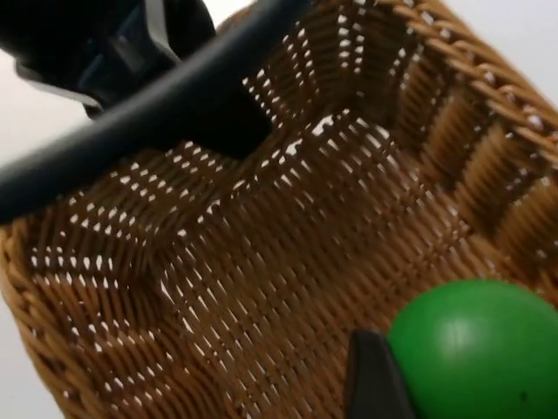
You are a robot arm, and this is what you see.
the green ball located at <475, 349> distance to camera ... 10.5 cm
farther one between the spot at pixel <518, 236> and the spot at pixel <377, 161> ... The spot at pixel <377, 161>
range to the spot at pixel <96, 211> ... 23.3 cm
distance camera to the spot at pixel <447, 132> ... 22.2 cm
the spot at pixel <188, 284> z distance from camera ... 25.8 cm
